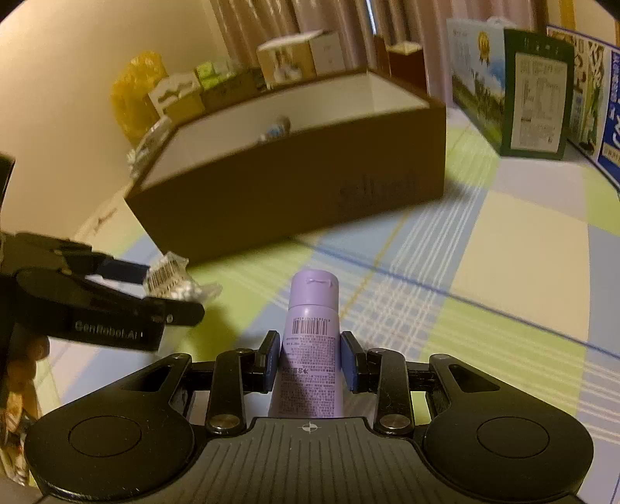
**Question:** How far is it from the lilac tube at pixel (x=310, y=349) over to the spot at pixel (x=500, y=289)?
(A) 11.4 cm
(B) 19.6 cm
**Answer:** B

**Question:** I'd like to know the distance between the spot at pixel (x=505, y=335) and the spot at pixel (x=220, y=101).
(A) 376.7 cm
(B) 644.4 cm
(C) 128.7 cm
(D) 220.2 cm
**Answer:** C

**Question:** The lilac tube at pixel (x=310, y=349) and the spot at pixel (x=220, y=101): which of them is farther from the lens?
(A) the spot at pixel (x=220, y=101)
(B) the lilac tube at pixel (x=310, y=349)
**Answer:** A

